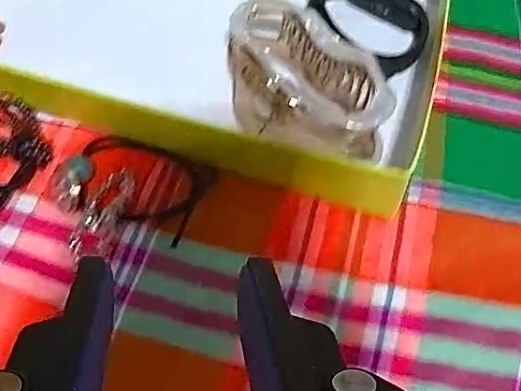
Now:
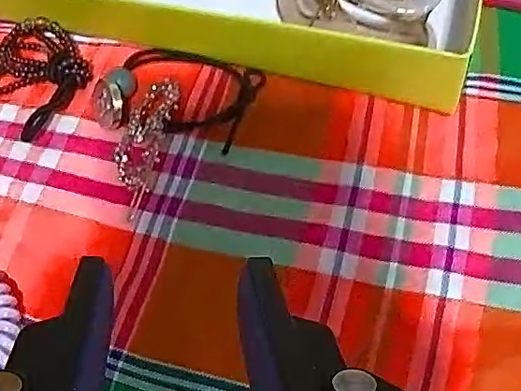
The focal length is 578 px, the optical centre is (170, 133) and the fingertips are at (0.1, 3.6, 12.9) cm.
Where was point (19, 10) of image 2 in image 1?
out of view
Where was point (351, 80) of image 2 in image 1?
[297, 183]
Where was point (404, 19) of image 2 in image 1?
[353, 132]
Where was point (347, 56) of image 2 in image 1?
[295, 162]
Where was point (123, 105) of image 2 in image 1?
[80, 191]
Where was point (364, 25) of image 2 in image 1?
[314, 134]
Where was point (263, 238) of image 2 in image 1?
[204, 330]
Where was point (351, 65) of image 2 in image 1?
[298, 170]
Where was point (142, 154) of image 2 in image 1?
[96, 241]
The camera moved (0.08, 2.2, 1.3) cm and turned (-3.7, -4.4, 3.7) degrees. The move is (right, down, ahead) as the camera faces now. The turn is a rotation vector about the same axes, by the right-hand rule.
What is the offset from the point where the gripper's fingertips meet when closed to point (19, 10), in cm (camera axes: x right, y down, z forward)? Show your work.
Match in image 1: out of view, so can't triangulate
Depth ≈ 27.2 cm
Right of the camera ≈ -7.4 cm
Down from the camera ≈ -6.0 cm
Offset = (right, down, depth) - fingertips = (-7.4, -6.0, 27.2) - (0.1, 3.6, 12.9) = (-7.5, -9.6, 14.3) cm
Between the fingers? no
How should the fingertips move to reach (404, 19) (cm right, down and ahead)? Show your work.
Match in image 1: (353, 132)
Lens distortion: too large to triangulate
Depth ≈ 19.0 cm
Right of the camera ≈ 8.3 cm
Down from the camera ≈ -4.0 cm
Offset = (right, down, depth) - fingertips = (8.3, -4.0, 19.0) - (0.1, 3.6, 12.9) = (8.2, -7.6, 6.1) cm
Between the fingers? no
